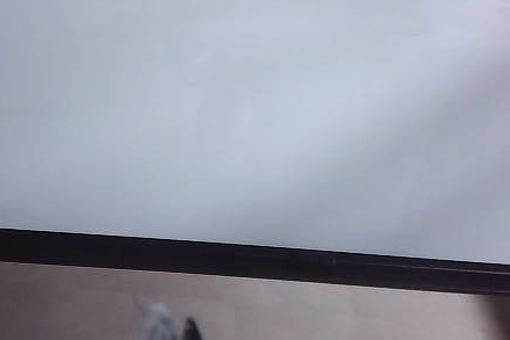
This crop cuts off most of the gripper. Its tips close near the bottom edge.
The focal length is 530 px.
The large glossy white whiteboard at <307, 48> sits 38.8 centimetres from the camera.
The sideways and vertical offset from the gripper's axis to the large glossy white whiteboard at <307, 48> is 6.6 centimetres right and 5.7 centimetres down.
